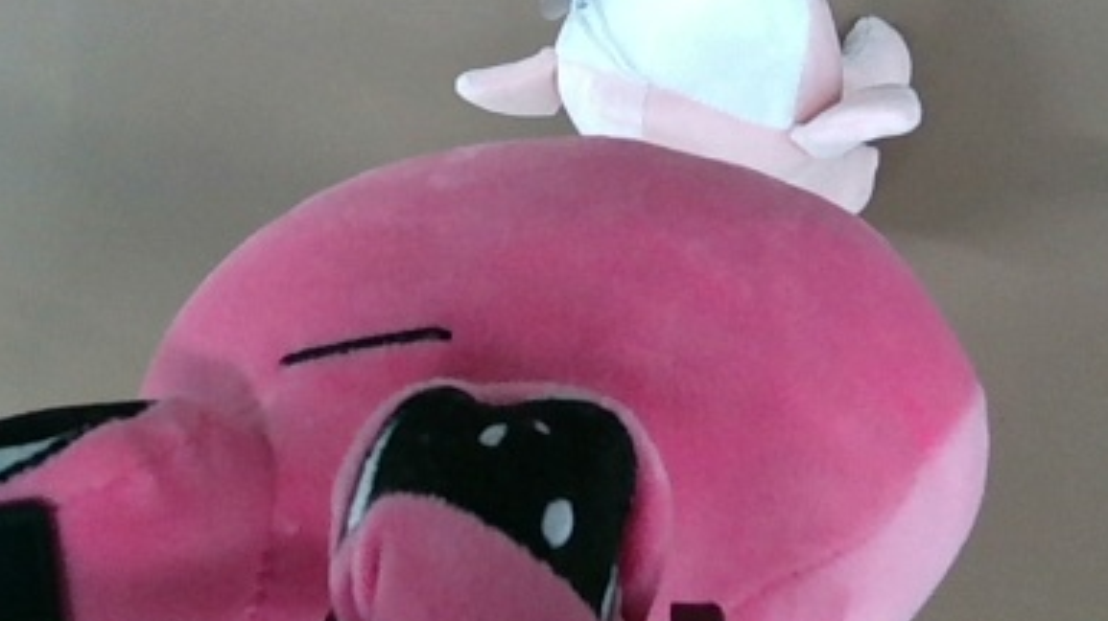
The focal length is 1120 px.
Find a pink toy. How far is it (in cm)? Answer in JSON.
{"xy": [522, 395], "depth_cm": 16.4}
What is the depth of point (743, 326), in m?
0.200
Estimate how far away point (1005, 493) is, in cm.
52.2
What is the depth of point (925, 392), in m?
0.212
